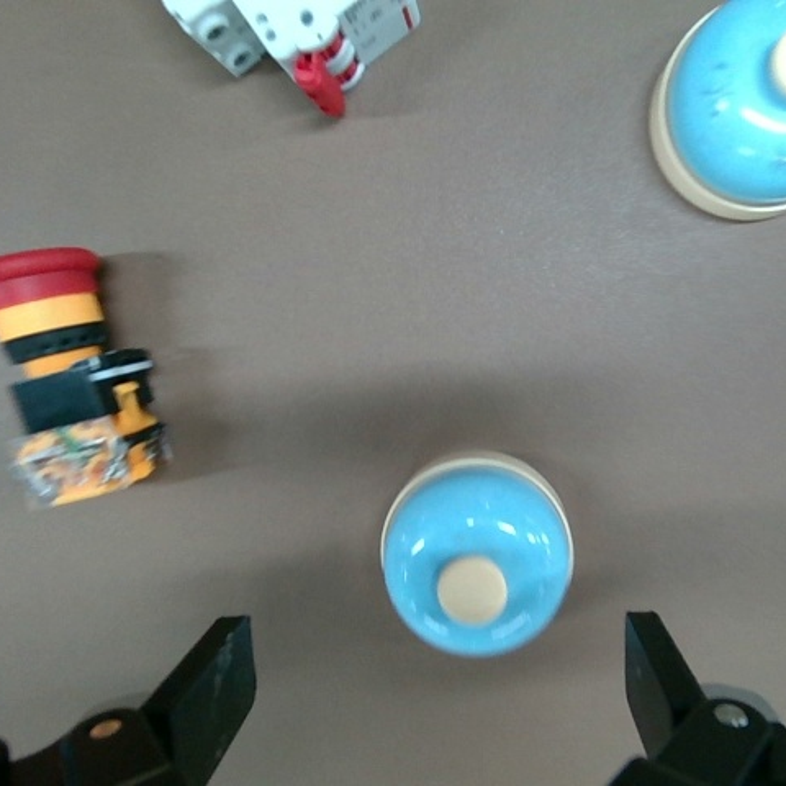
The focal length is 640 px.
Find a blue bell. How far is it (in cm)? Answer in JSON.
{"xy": [477, 557], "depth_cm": 18.2}
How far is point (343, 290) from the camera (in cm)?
21.2
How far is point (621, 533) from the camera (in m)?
0.217
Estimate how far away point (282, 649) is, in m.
0.227
